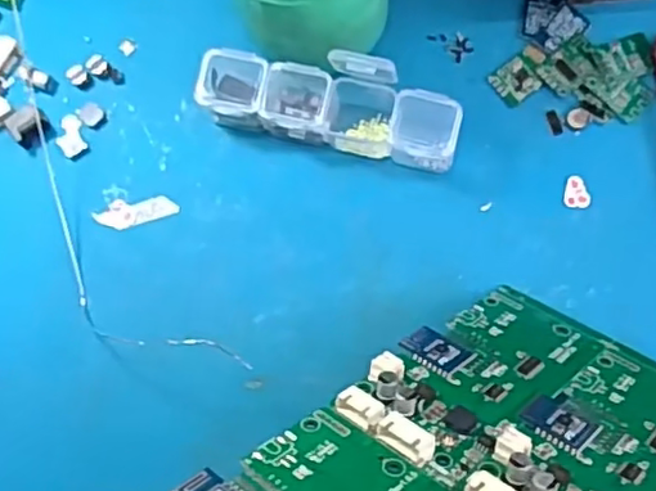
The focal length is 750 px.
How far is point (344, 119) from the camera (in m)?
0.268
